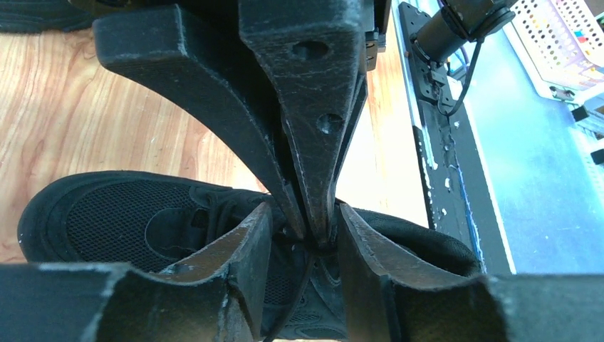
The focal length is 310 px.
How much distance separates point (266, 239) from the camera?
11.8 centimetres

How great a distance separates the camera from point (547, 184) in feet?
1.694

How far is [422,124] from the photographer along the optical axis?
1.395ft

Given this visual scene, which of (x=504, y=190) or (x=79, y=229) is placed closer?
(x=79, y=229)

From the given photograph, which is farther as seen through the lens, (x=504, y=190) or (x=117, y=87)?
(x=504, y=190)

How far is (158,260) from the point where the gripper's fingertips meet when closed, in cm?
8.1

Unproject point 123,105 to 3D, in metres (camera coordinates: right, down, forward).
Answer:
(-0.150, -0.056, 0.249)

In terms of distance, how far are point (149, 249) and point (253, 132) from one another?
0.333 feet

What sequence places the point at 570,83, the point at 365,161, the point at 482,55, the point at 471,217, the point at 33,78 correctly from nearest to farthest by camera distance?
the point at 33,78 < the point at 365,161 < the point at 471,217 < the point at 482,55 < the point at 570,83

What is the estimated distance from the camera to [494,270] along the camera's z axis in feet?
1.218

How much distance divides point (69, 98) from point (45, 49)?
0.046 meters

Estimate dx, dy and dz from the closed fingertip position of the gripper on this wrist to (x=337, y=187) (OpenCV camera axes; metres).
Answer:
(0.032, -0.003, 0.167)

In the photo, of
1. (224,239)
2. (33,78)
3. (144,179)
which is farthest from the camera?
(33,78)

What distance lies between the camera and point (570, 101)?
0.704 meters

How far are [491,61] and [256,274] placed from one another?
685 millimetres

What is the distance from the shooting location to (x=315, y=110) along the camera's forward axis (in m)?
0.086

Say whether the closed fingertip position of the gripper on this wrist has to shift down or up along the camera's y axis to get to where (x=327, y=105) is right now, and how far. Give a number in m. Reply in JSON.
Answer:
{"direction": "up", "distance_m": 0.036}

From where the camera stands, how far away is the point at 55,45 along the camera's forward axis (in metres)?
0.243

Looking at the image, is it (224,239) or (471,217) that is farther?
(471,217)

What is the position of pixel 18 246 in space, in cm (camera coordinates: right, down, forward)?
(-17.9, 4.5, 18.8)

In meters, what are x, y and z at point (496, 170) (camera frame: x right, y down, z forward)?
(0.283, -0.005, 0.460)

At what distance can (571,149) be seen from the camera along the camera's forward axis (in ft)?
2.018

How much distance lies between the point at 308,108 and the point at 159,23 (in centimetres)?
4.0

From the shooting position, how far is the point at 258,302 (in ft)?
0.329

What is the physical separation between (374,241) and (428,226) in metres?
0.289

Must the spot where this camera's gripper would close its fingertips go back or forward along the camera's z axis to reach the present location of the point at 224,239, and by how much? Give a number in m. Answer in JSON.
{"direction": "back", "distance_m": 0.051}

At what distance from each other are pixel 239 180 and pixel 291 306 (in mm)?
130
